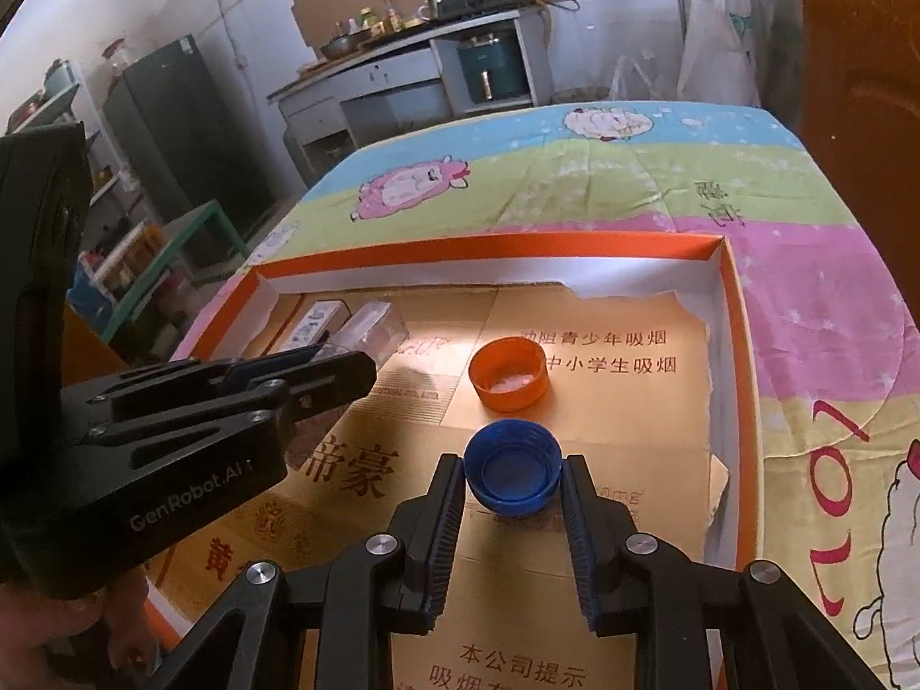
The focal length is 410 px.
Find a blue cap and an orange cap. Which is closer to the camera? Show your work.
Blue cap: pixel (514, 470), depth ≈ 12.8 cm
Orange cap: pixel (508, 381), depth ≈ 16.6 cm
Depths: 12.8 < 16.6
Closer: blue cap
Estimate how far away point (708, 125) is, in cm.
31.3
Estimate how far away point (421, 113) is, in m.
1.633
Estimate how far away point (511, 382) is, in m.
0.166
